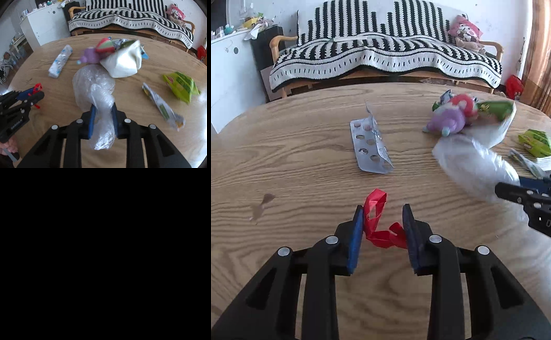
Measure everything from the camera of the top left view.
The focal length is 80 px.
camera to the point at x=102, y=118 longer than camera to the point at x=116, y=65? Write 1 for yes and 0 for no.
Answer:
0
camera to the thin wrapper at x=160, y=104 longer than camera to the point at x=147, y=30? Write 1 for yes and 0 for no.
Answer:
0
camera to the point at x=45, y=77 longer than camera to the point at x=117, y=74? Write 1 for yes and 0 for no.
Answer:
1
